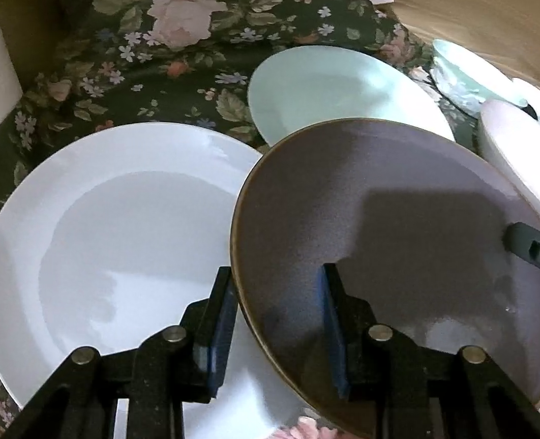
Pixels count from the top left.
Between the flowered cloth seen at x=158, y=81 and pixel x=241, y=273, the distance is 7.9 in.
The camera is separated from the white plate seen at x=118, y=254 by 6.3 in.
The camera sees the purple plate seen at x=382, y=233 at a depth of 5.9 in.
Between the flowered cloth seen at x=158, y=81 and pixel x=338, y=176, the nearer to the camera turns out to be pixel x=338, y=176.
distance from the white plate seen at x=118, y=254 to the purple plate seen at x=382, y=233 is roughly 5.6 in
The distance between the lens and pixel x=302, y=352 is 4.0 in.
